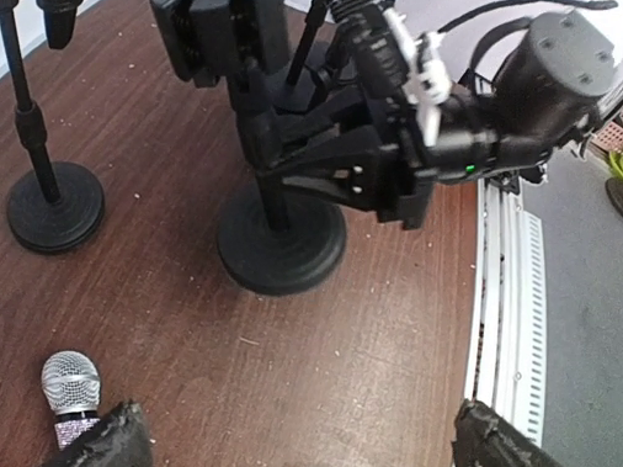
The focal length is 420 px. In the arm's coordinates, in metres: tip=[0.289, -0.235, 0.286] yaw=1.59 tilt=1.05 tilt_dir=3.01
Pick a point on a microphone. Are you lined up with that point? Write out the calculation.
Microphone: at (70, 376)
Going straight down, the gripper lands at: (224, 454)
Offset right in the picture ≈ -0.127 m
Offset up in the picture ≈ 0.041 m
Picture right, in the arm's axes = (cos(yaw), sin(yaw)) = (cos(1.59), sin(1.59)) = (-0.019, 1.000)
Picture up, in the arm's axes = (-sin(yaw), cos(yaw)) = (-1.000, -0.019)
Move = offset right × picture right + offset up × picture up = -0.127 × (-0.019, 1.000) + 0.041 × (-1.000, -0.019) = (-0.039, -0.128) m
Goal = tip + move = (0.289, -0.235) + (-0.039, -0.128) = (0.250, -0.363) m
Length of the move = √((-0.039)² + (-0.128)²) = 0.134 m
Lined up (within 0.02 m)? 0.134 ≥ 0.02, so no
